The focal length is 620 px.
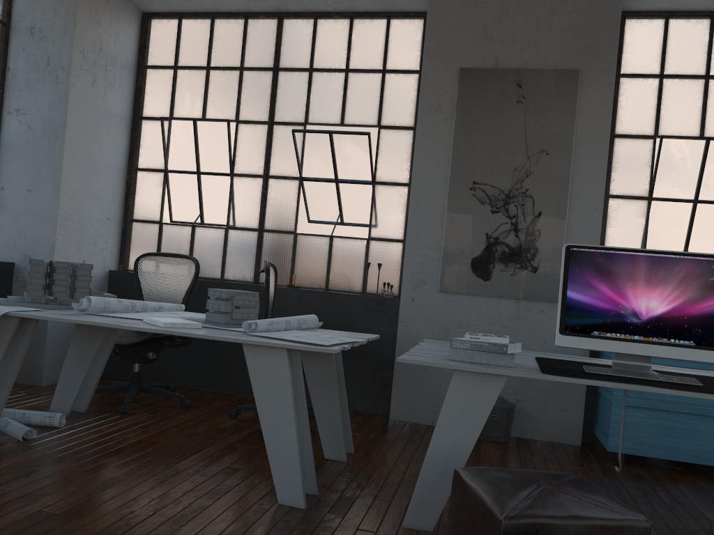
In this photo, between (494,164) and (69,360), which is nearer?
(69,360)

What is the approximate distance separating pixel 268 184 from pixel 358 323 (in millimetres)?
1412

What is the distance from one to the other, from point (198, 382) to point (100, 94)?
8.05 ft

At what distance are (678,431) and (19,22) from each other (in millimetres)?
5454

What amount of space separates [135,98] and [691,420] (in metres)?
4.95

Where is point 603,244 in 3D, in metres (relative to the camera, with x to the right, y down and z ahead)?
(1.82, -0.29, 4.56)

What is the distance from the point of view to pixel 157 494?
105 inches

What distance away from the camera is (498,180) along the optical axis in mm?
4432

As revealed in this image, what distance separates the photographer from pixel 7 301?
330 cm

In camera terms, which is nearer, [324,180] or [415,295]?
[415,295]

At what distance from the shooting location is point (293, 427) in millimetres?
2655

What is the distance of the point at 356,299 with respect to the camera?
15.8ft

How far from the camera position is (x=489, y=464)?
3.61 m

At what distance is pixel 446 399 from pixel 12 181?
12.8 feet

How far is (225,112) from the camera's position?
5249 millimetres

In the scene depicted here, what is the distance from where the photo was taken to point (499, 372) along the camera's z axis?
2427 millimetres

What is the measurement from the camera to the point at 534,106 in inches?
173

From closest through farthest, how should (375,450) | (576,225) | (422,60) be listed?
(375,450)
(576,225)
(422,60)

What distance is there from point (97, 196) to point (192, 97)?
3.85 feet

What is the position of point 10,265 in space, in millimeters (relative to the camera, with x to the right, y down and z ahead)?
(-2595, -147, 4624)

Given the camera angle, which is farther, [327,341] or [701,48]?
[701,48]

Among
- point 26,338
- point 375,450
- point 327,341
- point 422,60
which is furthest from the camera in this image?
point 422,60

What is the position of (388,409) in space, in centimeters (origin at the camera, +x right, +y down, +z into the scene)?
(24, 96, 475)
